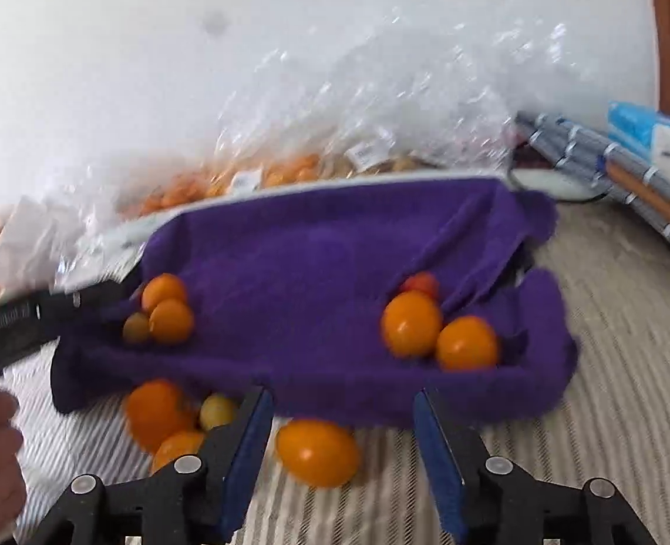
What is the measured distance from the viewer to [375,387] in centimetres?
15.2

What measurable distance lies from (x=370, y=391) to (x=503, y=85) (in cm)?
28.7

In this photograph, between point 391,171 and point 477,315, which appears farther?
point 391,171

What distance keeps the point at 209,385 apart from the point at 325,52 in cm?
42.2

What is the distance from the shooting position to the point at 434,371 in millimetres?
145

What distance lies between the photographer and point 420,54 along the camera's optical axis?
1.098ft

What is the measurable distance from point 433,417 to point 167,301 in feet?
0.70

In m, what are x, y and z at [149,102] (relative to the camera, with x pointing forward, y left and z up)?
(0.480, 0.296, 0.278)

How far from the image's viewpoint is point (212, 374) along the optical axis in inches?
6.95

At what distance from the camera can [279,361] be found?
0.21m

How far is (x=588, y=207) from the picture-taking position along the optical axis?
28.9 cm

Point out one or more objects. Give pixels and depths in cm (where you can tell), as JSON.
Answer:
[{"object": "blue tissue pack", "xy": [659, 144]}, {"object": "small red fruit", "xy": [421, 282], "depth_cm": 21.4}, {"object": "yellow fruit", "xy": [217, 411], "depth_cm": 17.4}]

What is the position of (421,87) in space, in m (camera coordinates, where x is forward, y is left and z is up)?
(0.356, -0.094, 0.207)

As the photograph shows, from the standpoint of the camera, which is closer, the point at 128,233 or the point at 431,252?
the point at 431,252

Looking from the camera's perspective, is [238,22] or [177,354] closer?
[177,354]

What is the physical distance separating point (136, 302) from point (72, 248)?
203 mm

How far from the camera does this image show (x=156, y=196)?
1.483 ft

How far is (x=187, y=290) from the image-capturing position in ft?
1.00
